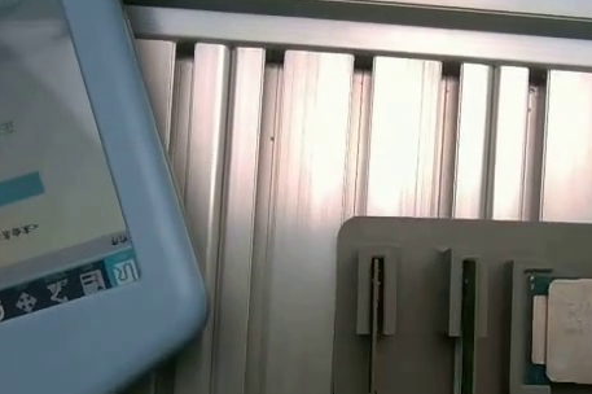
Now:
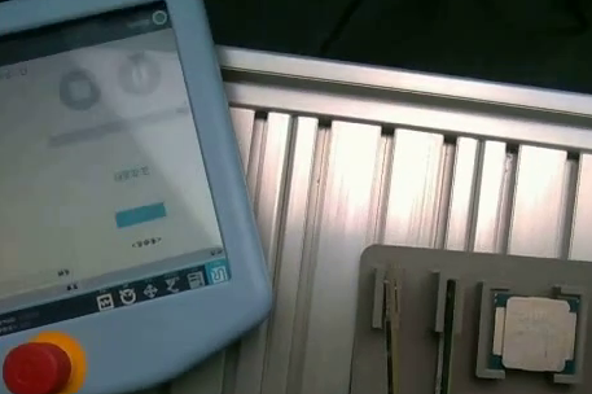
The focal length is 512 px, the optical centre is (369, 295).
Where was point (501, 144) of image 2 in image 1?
[523, 70]
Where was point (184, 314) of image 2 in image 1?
[75, 334]
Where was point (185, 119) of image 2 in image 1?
[64, 52]
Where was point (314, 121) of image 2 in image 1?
[259, 52]
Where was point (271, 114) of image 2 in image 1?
[199, 47]
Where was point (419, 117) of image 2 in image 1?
[405, 39]
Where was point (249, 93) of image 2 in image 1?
[166, 20]
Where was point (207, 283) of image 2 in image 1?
[109, 285]
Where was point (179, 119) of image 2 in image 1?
[55, 52]
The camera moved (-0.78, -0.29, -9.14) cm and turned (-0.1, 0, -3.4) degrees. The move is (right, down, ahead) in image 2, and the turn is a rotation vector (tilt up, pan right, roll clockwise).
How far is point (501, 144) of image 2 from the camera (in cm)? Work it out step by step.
Same point in image 1: (523, 70)
Lens distortion: small
Without the rotation = (523, 70) rotated by (0.1, 0, 3.4) degrees = (536, 78)
Disparity in y = 78 - 144 = -66 px
Pixels from centre = 78 - 295 = -217 px
Depth = (focal length · move down - pixels from centre · move ahead) / disparity = (512 · (-0.29) - (-217) · (-9.14)) / (-66) = (-148.48 - 1983.38) / (-66) = -2131.86 / (-66) = 32.3 cm
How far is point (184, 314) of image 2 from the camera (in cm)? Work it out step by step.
Same point in image 1: (75, 334)
Lens distortion: small
Without the rotation = (75, 334) rotated by (0.1, 0, 3.4) degrees = (73, 316)
Disparity in x = 73 - 184 = -111 px
Pixels from centre = 73 - 369 = -296 px
Depth = (focal length · move right - pixels from centre · move ahead) / disparity = (512 · (-0.78) - (-296) · (-9.14)) / (-111) = (-399.36 - 2705.44) / (-111) = -3104.8 / (-111) = 28.0 cm
